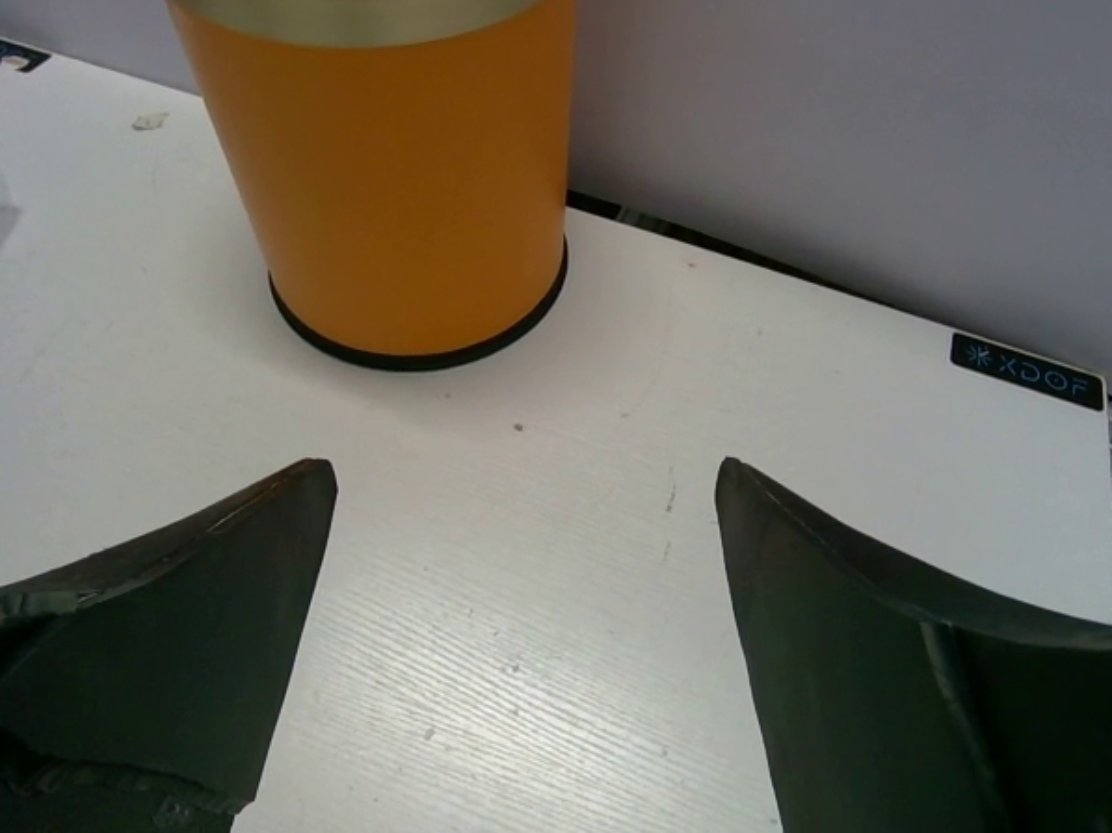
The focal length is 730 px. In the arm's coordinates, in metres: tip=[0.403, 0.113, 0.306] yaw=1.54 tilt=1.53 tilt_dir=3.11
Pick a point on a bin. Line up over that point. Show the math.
Bin: pixel (391, 118)
Going straight down, the gripper lands at: (521, 756)
Gap right in the picture: about -0.075 m
Gap up in the picture: about 0.248 m
Picture right, in the arm's axes = (cos(yaw), sin(yaw)) = (cos(1.54), sin(1.54)) = (0.031, 1.000)
Picture up, in the arm's axes = (-sin(yaw), cos(yaw)) = (-1.000, 0.031)
Move = gap right * picture right + gap up * picture up = -0.075 * (0.031, 1.000) + 0.248 * (-1.000, 0.031) = (-0.250, -0.067) m
New position = tip + move = (0.403, 0.113) + (-0.250, -0.067) = (0.153, 0.046) m
Length of the move = sqrt((-0.250)^2 + (-0.067)^2) = 0.259 m
Already lined up (within 0.02 m)? 0.259 >= 0.02, so no
